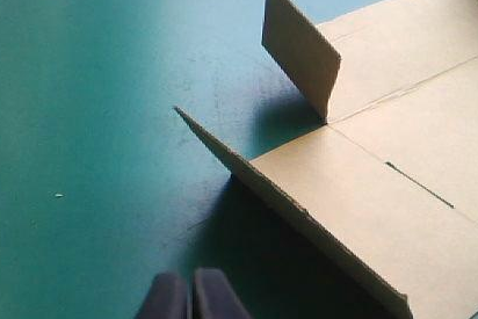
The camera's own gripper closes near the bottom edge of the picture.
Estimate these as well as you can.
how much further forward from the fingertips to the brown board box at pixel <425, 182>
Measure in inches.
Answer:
About 11 inches, forward only.
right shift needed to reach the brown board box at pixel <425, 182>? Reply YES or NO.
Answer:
YES
